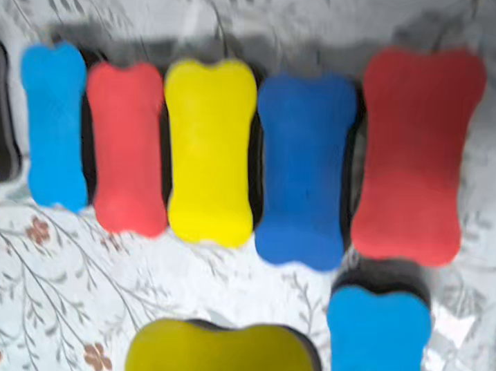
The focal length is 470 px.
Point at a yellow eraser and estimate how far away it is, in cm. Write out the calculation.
Location: (209, 93)
Edges: (171, 153), (248, 153)
Apparent span = 248 - 171 = 77 px
Real span ≈ 3.3 cm
Distance from the camera = focal length · real span / apparent span = 470 · 3.3 / 77 = 20.1 cm
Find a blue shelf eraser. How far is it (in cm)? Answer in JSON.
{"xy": [52, 67], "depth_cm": 21.1}
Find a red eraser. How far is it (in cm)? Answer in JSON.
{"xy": [421, 90], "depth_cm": 15.7}
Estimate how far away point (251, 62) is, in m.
0.197
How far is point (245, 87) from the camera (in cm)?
17.9
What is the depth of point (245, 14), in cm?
19.4
